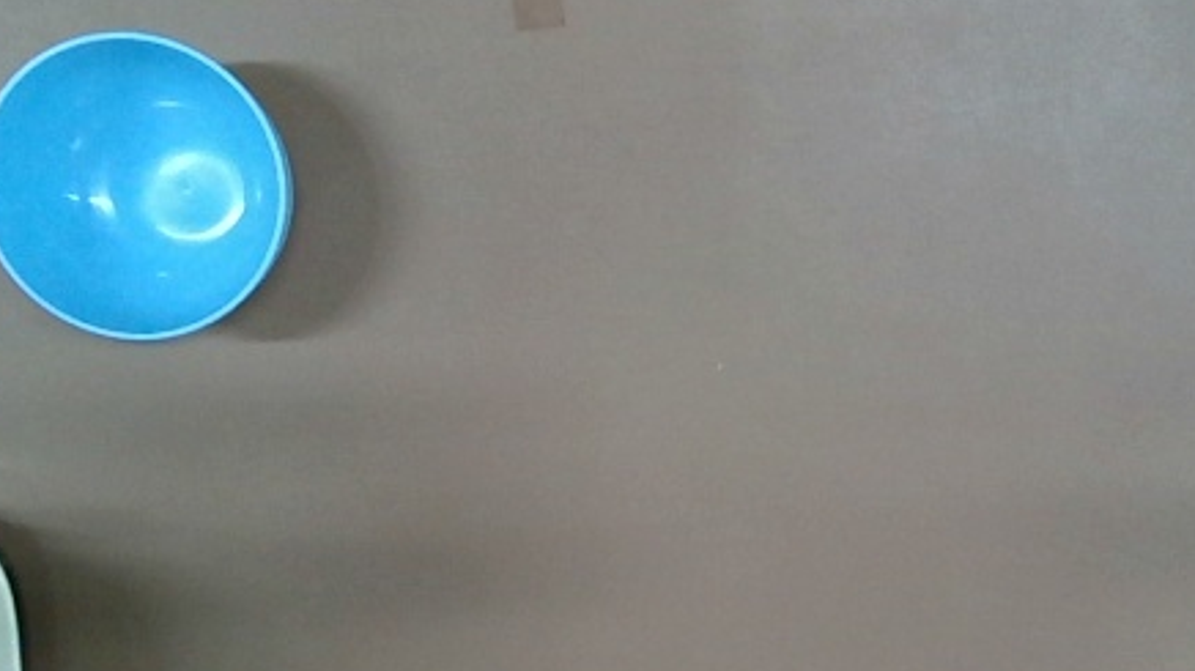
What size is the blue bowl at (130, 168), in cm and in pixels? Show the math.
Physical size ≈ 13.3 cm
Opposite edges: (17, 72), (242, 297)
Apparent size = √((242 − 17)² + (297 − 72)²) = 318 px
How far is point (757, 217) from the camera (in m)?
0.530
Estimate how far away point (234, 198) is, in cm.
50.6
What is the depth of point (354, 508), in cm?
54.2
